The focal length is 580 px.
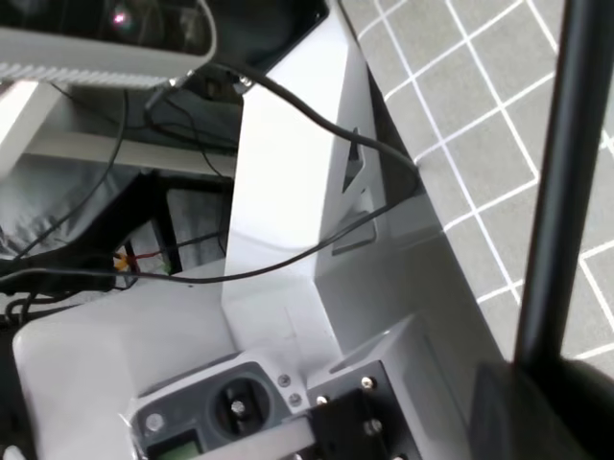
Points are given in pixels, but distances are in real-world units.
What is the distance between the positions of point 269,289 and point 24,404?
0.754 feet

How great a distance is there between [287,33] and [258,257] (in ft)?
0.63

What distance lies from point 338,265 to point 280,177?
11.1cm

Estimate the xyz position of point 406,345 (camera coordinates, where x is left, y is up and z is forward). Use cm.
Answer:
(-8.4, -7.6, 45.2)

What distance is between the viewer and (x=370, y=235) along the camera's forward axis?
1.786 feet

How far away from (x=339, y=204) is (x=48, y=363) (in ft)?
0.95

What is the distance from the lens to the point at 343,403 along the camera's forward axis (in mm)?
351

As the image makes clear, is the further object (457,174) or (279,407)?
(279,407)

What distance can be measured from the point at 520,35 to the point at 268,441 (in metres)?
0.26

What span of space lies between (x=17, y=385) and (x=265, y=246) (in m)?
0.24

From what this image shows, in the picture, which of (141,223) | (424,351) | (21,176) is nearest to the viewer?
(424,351)

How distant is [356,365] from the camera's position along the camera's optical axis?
0.39 m

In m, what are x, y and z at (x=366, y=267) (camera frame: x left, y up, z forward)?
(-0.066, -0.019, 0.555)

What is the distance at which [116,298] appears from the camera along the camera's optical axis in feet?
1.85

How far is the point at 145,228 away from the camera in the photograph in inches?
55.61

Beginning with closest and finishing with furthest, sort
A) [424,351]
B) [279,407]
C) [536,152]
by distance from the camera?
[536,152]
[279,407]
[424,351]

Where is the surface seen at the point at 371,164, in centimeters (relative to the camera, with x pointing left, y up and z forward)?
(-6.0, 6.8, 47.4)

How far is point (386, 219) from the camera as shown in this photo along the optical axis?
0.56 m

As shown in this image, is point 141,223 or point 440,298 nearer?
point 440,298

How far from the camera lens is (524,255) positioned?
32.0 cm

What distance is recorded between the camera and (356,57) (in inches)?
15.32

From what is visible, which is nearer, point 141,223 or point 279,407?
point 279,407

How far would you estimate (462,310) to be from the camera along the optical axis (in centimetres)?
59.6
